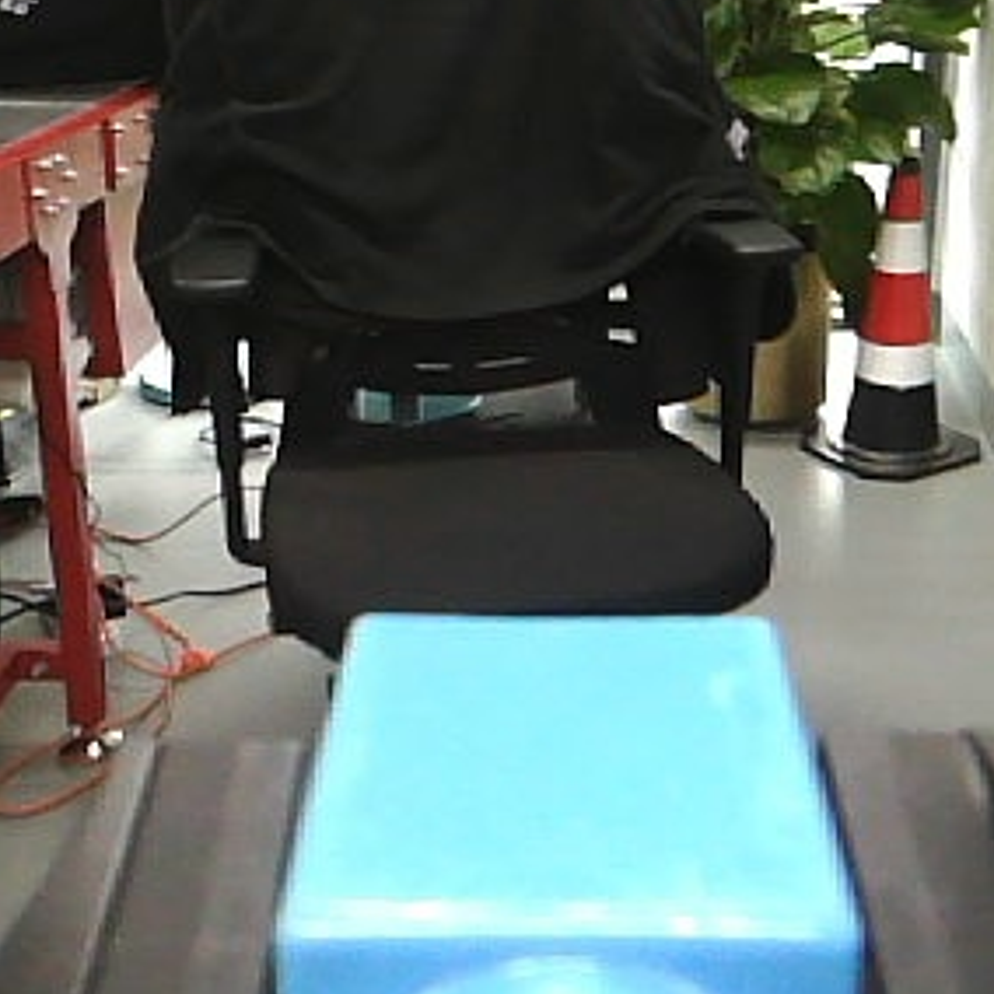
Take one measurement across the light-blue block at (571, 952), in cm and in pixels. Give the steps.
Real size ≈ 2.9 cm
Edge pixels: (274, 952), (866, 952)
Apparent size = 866 - 274 = 592 px
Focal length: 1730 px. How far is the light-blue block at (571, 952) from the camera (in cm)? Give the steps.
Depth = focal length * real size / apparent size = 1730 * 2.9 / 592 = 8.5 cm
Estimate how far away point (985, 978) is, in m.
0.09
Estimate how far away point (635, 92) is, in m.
1.82
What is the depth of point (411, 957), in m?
0.08
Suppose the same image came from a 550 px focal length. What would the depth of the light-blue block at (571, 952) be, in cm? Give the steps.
Depth = focal length * real size / apparent size = 550 * 2.9 / 592 = 2.7 cm
